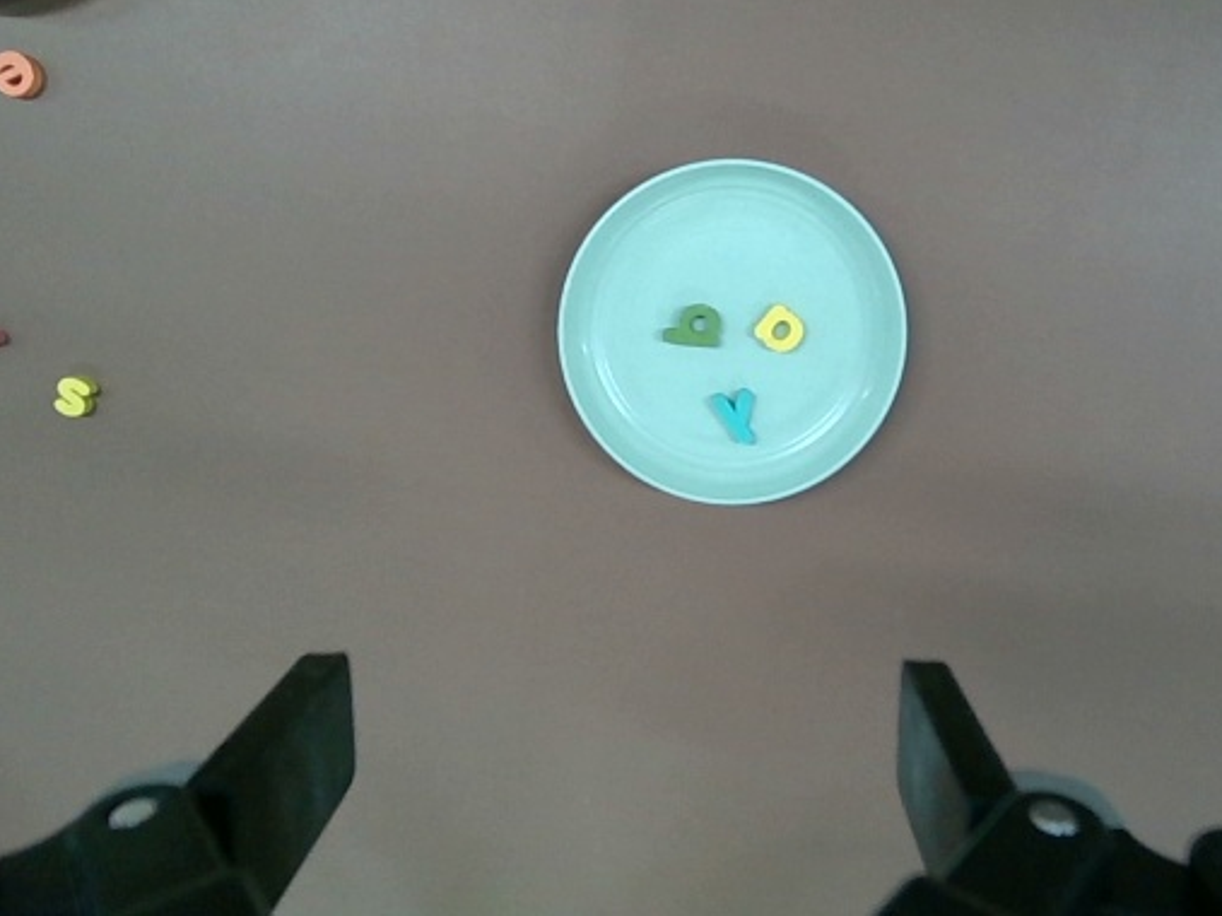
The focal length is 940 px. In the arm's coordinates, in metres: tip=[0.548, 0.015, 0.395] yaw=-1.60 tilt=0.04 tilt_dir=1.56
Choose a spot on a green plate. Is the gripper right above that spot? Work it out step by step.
Green plate: at (844, 239)
Going straight down, the gripper lands at: (699, 364)
Offset right in the image: about 0.084 m
Offset up in the image: about 0.073 m
Image right, in the arm's axes = (cos(yaw), sin(yaw)) = (cos(-1.60), sin(-1.60)) = (-0.029, -1.000)
Image up, in the arm's axes = (-sin(yaw), cos(yaw)) = (1.000, -0.029)
Move = offset right * image right + offset up * image up = 0.084 * (-0.029, -1.000) + 0.073 * (1.000, -0.029) = (0.071, -0.086) m
Target = tip + move = (0.548, 0.015) + (0.071, -0.086) = (0.619, -0.071) m
Length of the move = sqrt(0.071^2 + (-0.086)^2) = 0.112 m
Lined up (within 0.02 m)? 0.112 >= 0.02, so no
